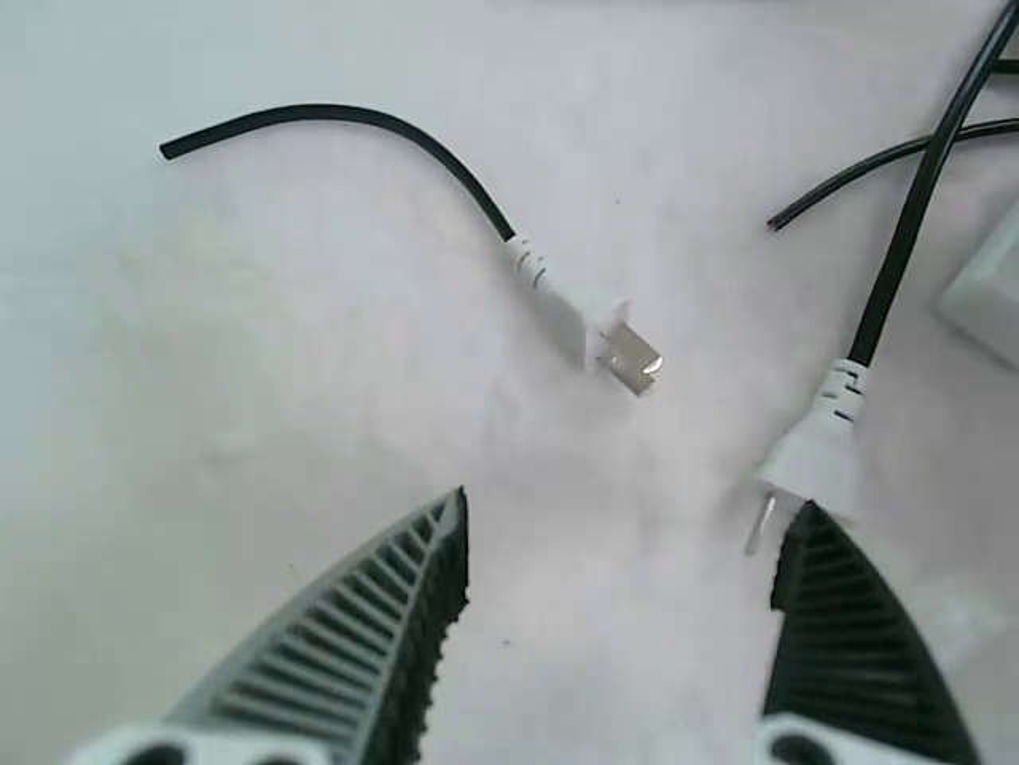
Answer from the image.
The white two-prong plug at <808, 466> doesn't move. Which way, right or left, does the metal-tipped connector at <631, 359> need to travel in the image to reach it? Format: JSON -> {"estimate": "right"}
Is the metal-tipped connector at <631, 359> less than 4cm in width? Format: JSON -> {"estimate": true}
